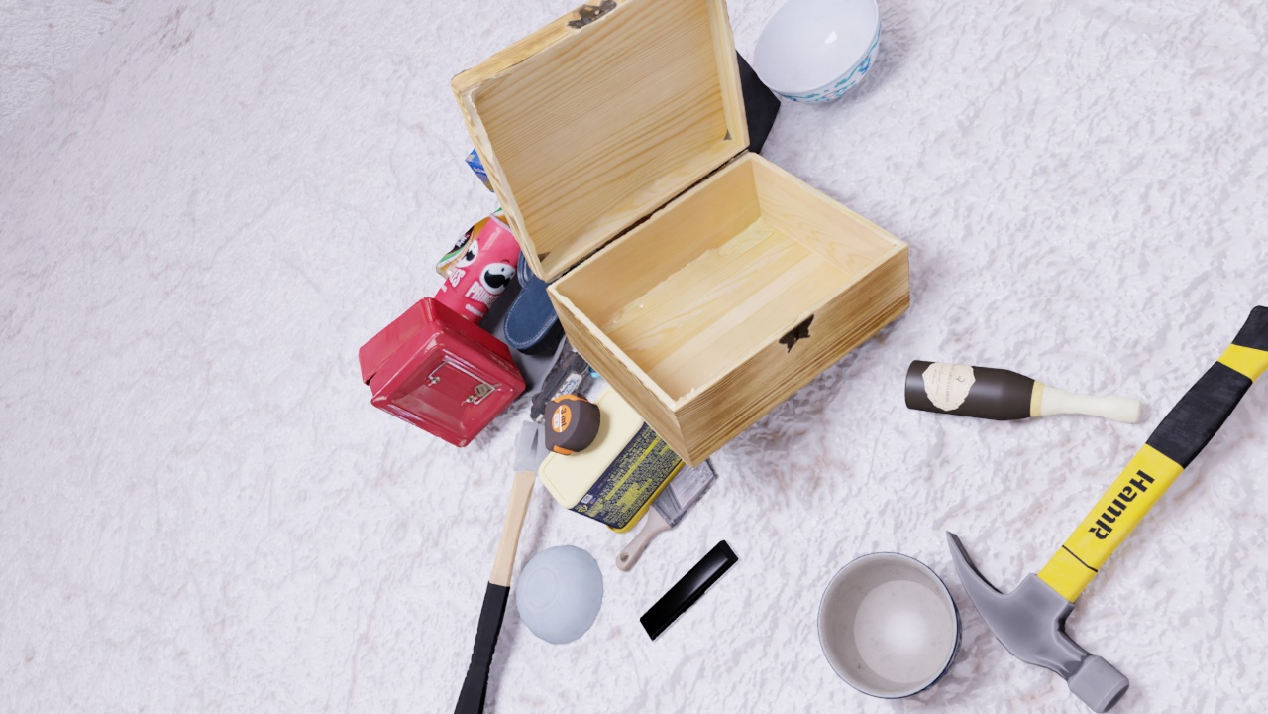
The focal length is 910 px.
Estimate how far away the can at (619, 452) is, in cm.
95.4
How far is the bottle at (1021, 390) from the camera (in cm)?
78.1
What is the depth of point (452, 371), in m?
1.03
